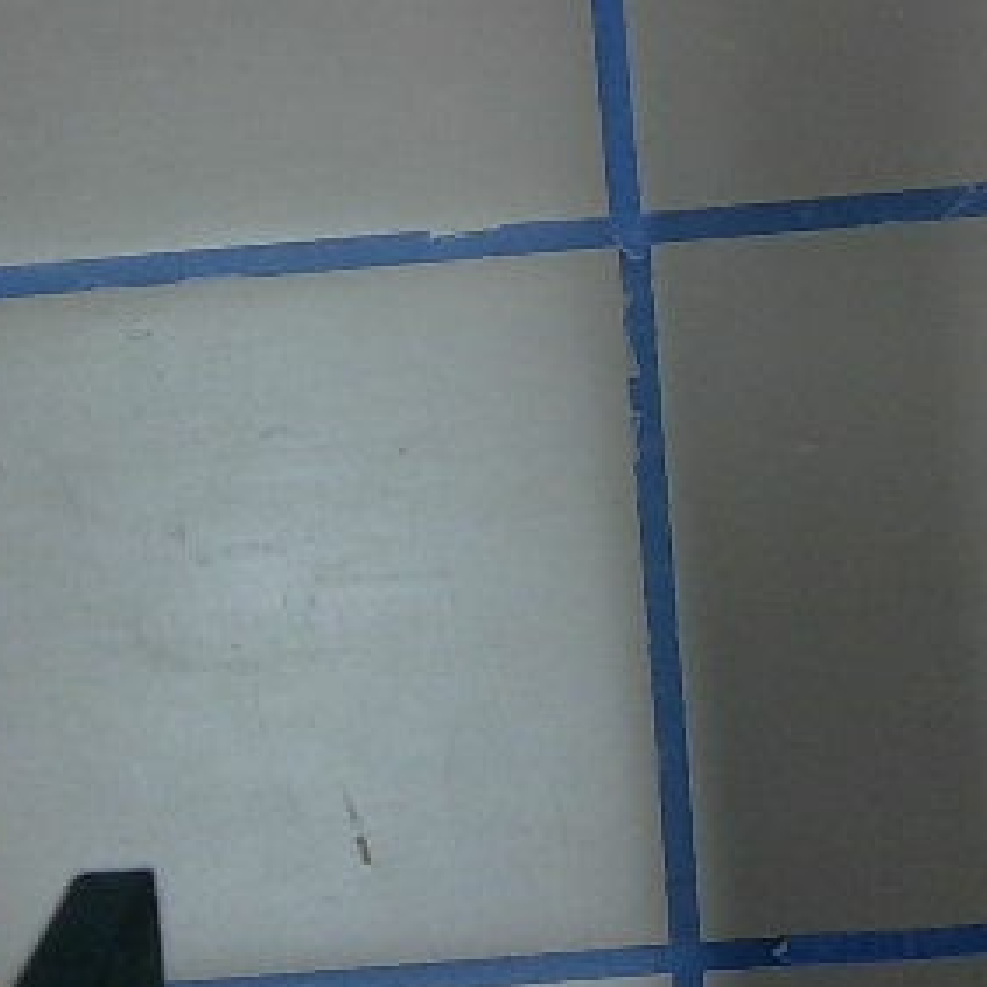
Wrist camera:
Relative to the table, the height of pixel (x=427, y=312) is 0.0 cm.
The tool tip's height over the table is 35.8 cm.
